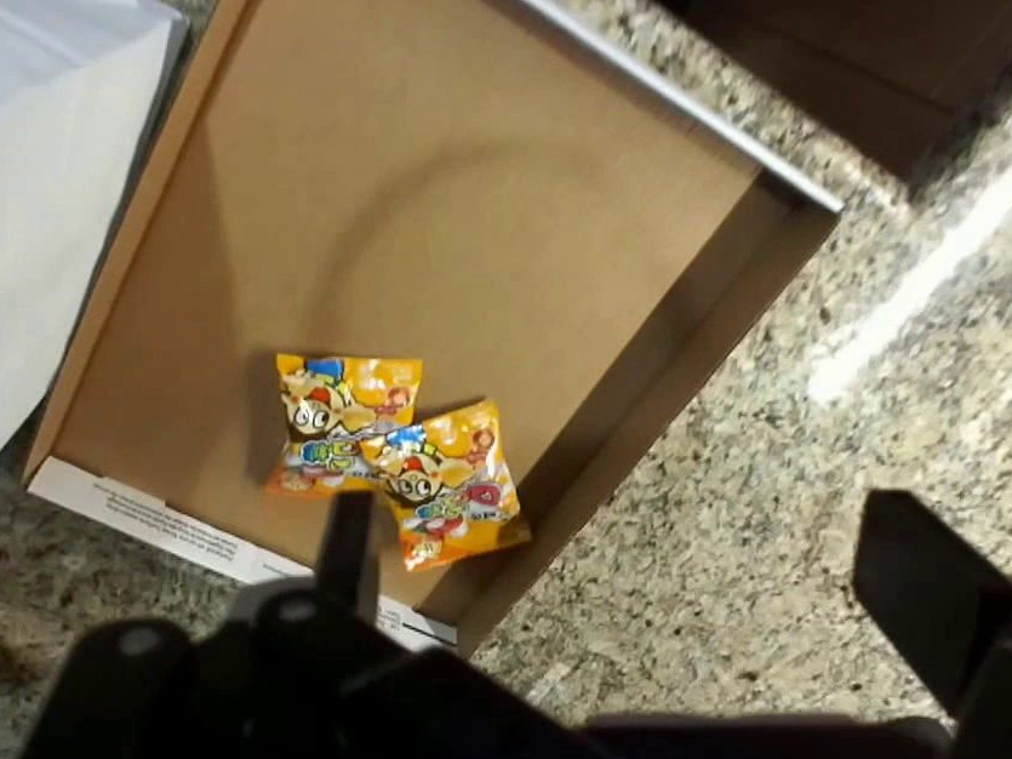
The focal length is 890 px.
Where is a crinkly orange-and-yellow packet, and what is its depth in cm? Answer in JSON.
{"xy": [438, 458], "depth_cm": 58.4}
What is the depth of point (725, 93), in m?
0.479
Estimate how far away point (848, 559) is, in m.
0.638
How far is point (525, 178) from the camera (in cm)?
49.4
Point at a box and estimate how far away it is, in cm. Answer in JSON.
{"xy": [444, 192], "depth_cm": 49.7}
